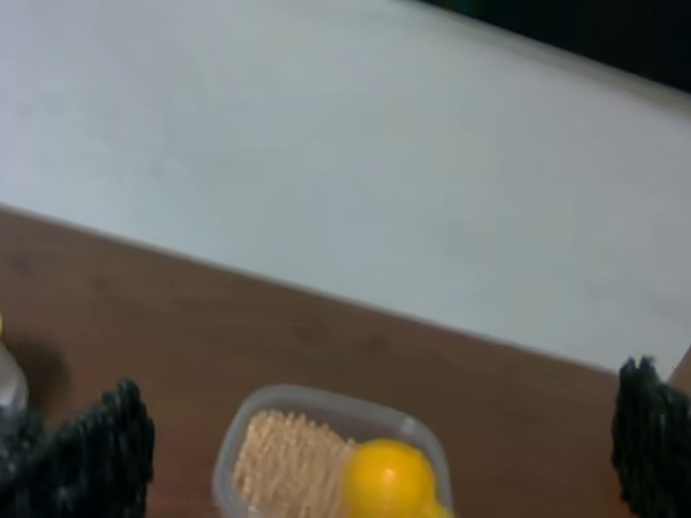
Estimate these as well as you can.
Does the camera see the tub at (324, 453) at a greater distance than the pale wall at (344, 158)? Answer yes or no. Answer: no
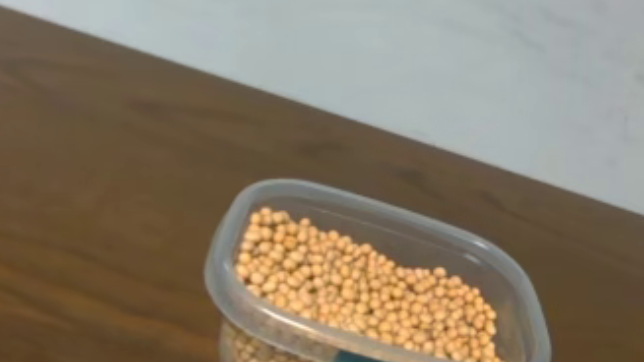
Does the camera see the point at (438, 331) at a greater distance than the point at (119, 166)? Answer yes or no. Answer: no
